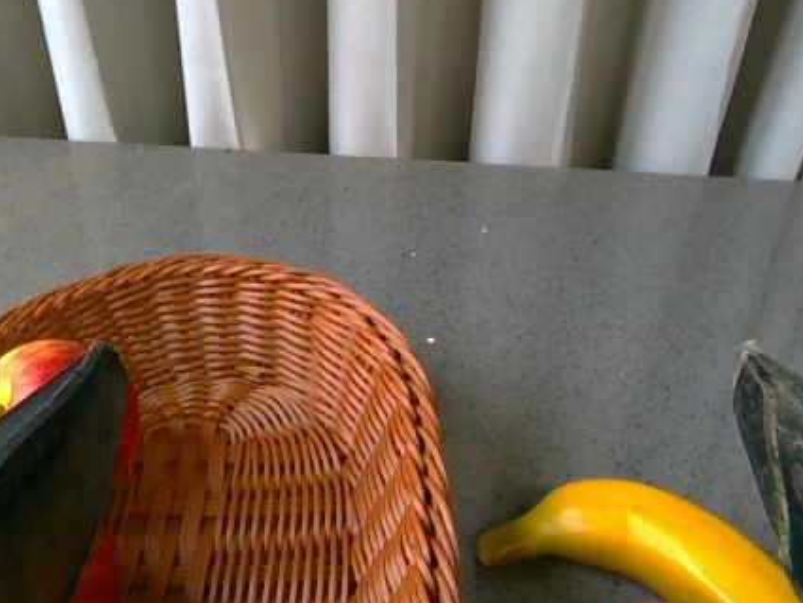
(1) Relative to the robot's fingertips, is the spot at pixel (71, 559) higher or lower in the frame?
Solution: Lower
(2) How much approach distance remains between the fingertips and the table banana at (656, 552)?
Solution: 0.126m
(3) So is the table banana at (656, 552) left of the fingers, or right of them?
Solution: Right
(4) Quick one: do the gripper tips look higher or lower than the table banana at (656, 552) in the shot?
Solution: Higher
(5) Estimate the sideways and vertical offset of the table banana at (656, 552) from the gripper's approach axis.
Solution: 0.120m right, then 0.215m down
